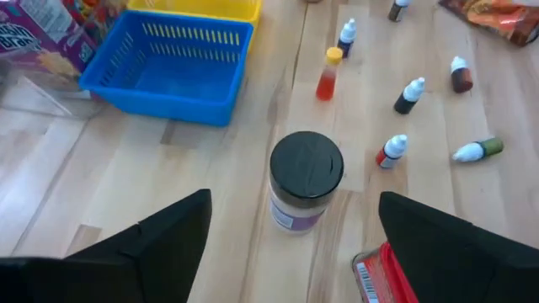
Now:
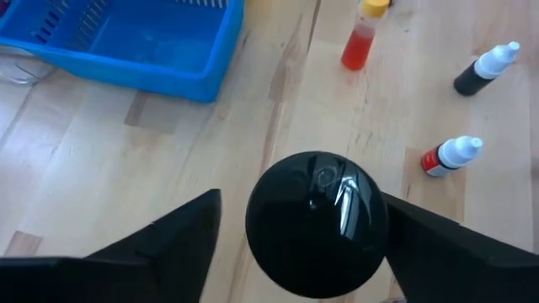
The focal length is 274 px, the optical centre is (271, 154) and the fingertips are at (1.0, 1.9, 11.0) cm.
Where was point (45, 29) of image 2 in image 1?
[106, 78]
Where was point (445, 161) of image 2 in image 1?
[389, 153]
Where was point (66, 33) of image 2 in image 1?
[118, 79]
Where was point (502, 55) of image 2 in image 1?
[416, 85]
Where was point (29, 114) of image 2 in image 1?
[87, 139]
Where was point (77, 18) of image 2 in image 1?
[125, 69]
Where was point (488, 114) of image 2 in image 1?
[418, 126]
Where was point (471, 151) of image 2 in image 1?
[402, 144]
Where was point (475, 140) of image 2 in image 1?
[402, 136]
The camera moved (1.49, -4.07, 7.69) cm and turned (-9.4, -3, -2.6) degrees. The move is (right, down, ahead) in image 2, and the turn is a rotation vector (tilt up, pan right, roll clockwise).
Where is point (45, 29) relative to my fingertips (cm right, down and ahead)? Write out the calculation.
Same point in image 1: (106, 78)
Lens distortion: small
Corrected for the turn = (106, 78) rotated by (9.4, 3, 2.6) degrees = (120, 22)
Parallax in x = 120 - 45 = 75 px
Pixels from centre = 120 - 271 = -151 px
Depth = (focal length * move right - pixels from centre * move ahead) / parallax = (274 * 1.49 - (-151) * 7.69) / 75 = (408.26 - (-1161.19)) / 75 = 1569.45 / 75 = 20.9 cm
Right of the camera ~ -17.5 cm
Down from the camera ~ -9.6 cm
Offset = (right, down, depth) - fingertips = (-17.5, -9.6, 20.9) - (1.0, 1.9, 11.0) = (-18.5, -11.5, 9.9) cm
Would the fingertips close on that exact spot? no
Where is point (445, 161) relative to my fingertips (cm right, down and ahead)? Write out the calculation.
Same point in image 1: (389, 153)
Lens distortion: small
Corrected for the turn = (389, 153) rotated by (9.4, 3, 2.6) degrees = (409, 113)
Parallax in y = 113 - 161 = -48 px
Pixels from centre = 113 - 154 = -41 px
Depth = (focal length * move down - pixels from centre * move ahead) / parallax = (274 * (-4.07) - (-41) * 7.69) / (-48) = (-1115.18 - (-315.29)) / (-48) = -799.89 / (-48) = 16.7 cm
Right of the camera = (x - centre x) * depth / focal length = (445 - 271) * 16.7 / 274 = 10.6 cm
Down from the camera = (y - centre y) * depth / focal length = (161 - 154) * 16.7 / 274 = 0.4 cm
Offset = (right, down, depth) - fingertips = (10.6, 0.4, 16.7) - (1.0, 1.9, 11.0) = (9.6, -1.5, 5.7) cm
Would the fingertips close on that exact spot? no
